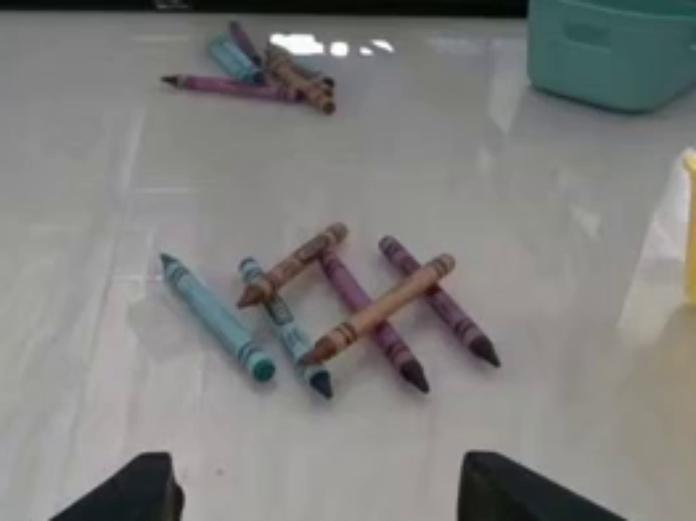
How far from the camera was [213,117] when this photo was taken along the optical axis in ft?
1.77

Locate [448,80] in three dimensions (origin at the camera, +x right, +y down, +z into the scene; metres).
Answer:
(0.066, -0.122, 0.620)

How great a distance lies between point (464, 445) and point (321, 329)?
0.08m

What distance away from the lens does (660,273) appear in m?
0.41

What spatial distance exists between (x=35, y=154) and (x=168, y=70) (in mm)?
158

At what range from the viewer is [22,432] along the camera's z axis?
28.6 centimetres

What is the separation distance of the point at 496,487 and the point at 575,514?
1.0 centimetres

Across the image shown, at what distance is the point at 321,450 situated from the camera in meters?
0.29

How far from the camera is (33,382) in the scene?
310 millimetres

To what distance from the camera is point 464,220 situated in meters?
0.44

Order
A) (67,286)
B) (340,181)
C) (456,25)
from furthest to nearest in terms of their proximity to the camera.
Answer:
(456,25) > (340,181) > (67,286)

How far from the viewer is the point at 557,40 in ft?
1.88

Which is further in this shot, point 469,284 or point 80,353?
point 469,284

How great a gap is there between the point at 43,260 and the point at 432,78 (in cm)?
33.4

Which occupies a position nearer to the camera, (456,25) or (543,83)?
(543,83)

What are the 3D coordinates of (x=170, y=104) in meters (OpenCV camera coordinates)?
(-0.115, -0.100, 0.553)

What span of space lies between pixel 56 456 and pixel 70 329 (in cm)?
7.5

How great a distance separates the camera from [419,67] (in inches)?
25.35

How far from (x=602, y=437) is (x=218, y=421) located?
0.14m

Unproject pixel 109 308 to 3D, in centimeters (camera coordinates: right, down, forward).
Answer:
(-10.2, 2.0, 35.6)

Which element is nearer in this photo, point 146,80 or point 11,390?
point 11,390

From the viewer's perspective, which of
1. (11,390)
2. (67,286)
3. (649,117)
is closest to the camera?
(11,390)

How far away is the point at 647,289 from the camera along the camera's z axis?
0.40m
